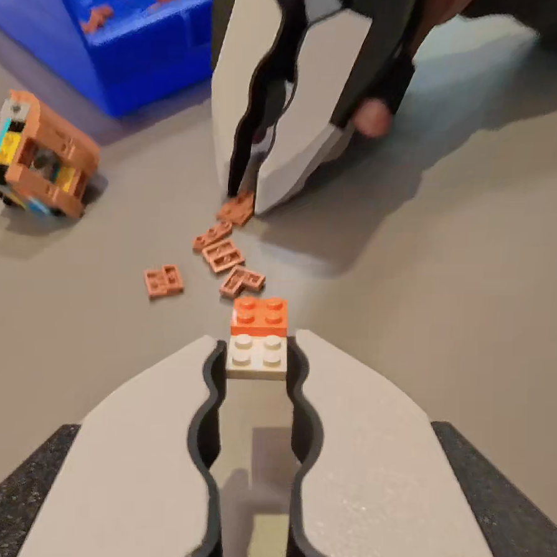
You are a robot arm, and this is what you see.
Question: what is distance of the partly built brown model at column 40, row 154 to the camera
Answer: 0.269 m

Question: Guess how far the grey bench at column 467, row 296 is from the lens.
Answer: 0.227 m

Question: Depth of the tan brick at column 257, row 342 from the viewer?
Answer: 0.138 m

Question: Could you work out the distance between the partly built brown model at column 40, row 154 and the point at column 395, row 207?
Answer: 0.184 m

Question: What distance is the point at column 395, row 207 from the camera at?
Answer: 0.273 m

